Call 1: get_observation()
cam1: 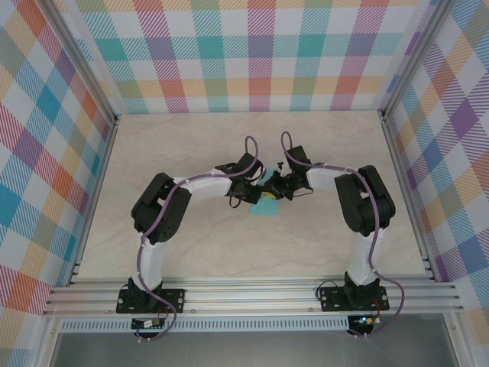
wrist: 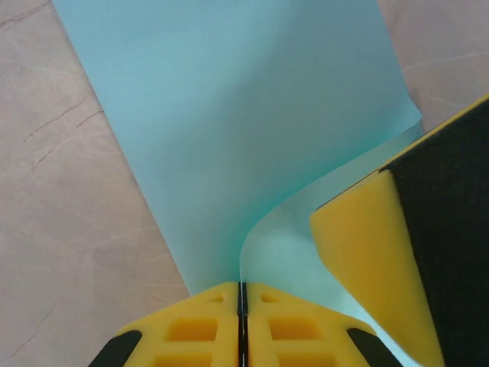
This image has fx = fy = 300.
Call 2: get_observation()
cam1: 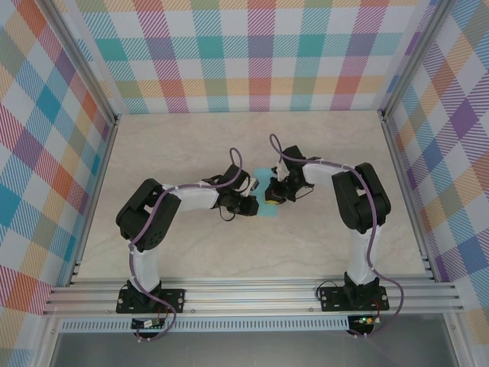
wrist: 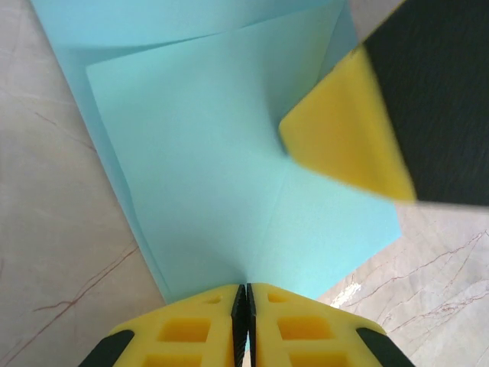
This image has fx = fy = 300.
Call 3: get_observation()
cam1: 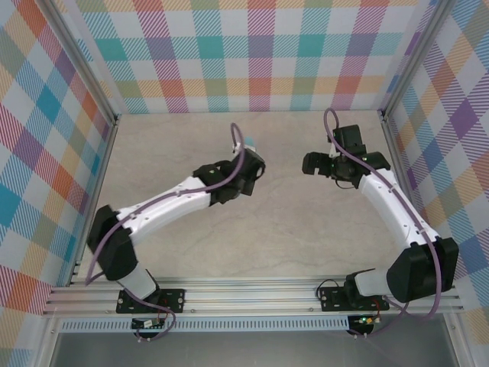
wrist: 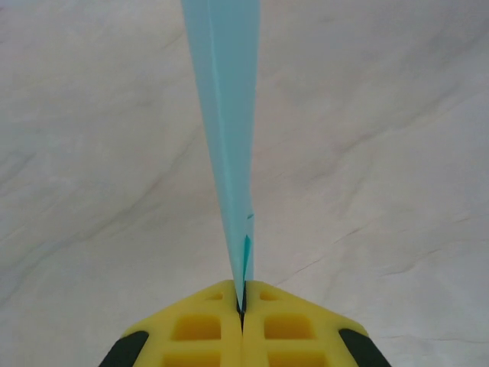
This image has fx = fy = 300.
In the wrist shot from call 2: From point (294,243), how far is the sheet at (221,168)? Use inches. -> I'd say 1.4 inches.
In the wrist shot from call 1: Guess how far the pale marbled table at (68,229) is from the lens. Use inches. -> It's about 3.3 inches away.
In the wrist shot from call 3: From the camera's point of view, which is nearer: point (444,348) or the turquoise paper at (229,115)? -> The closer one is point (444,348).
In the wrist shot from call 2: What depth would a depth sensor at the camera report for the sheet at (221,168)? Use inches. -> Maybe 3.4 inches.
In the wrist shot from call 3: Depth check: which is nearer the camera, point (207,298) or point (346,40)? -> Point (207,298) is the nearer one.
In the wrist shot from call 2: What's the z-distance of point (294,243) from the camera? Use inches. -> That's 4.0 inches.
